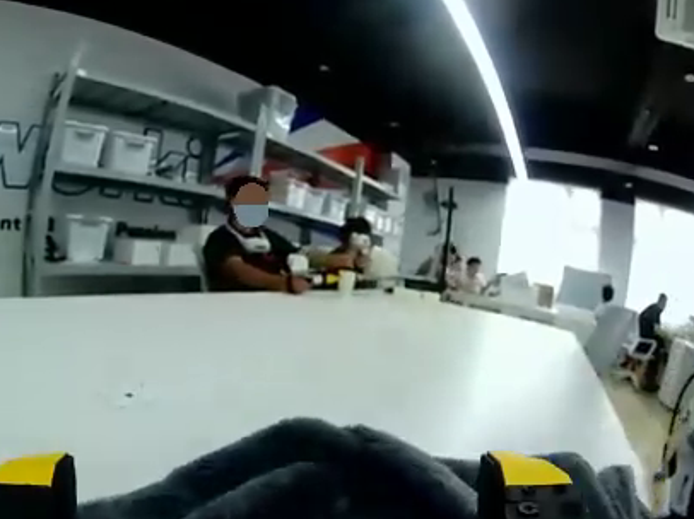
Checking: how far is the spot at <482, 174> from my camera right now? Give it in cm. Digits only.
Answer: 625.9
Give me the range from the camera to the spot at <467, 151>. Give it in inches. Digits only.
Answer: 216.9
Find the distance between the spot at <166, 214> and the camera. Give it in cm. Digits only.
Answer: 270.5
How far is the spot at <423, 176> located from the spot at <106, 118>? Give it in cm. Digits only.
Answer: 536.0
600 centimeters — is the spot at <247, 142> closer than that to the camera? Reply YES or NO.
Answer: YES.
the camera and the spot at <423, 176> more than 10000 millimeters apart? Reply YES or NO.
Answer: NO.
